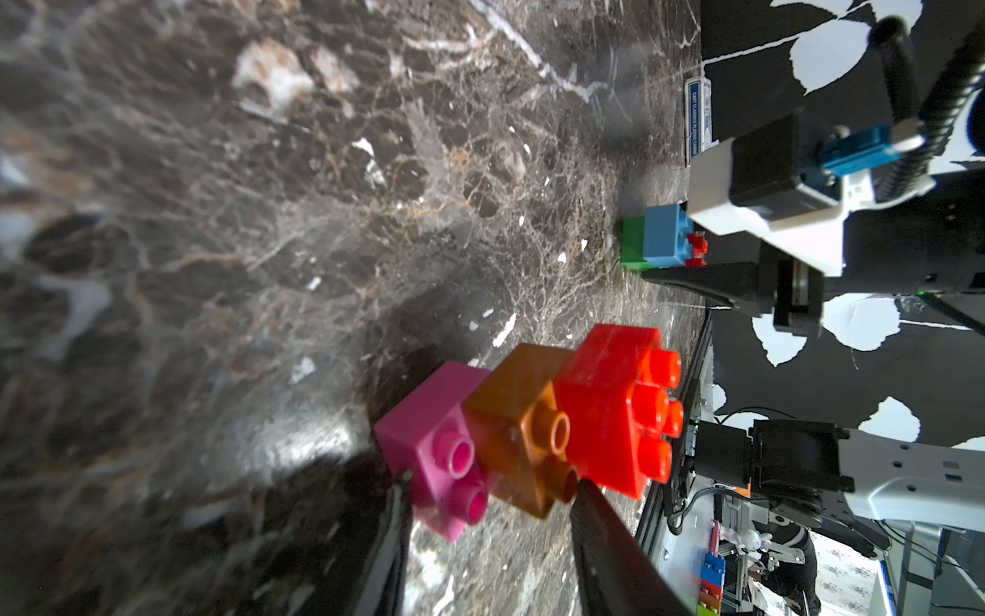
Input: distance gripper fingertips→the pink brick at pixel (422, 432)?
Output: 26mm
